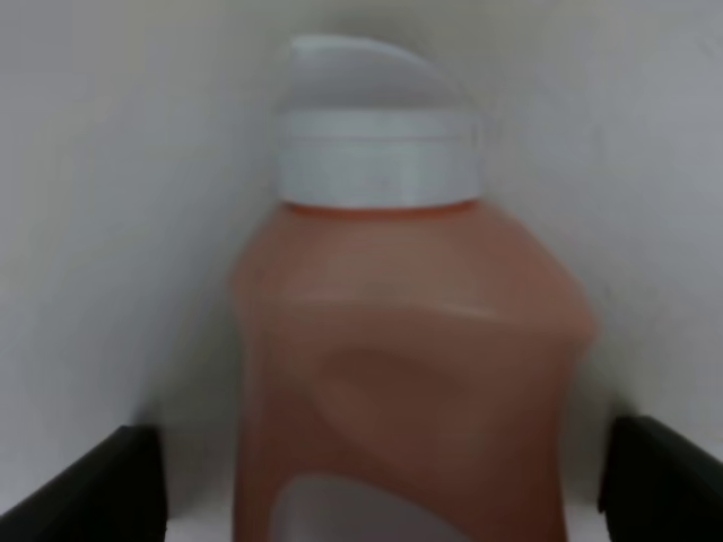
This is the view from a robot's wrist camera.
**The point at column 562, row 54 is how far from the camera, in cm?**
10.3 cm

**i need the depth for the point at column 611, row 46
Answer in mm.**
104 mm

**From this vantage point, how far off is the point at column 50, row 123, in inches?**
4.0 in

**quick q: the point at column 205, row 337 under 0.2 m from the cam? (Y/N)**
Y

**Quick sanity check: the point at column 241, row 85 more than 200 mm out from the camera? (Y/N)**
N

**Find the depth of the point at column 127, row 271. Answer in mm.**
107 mm

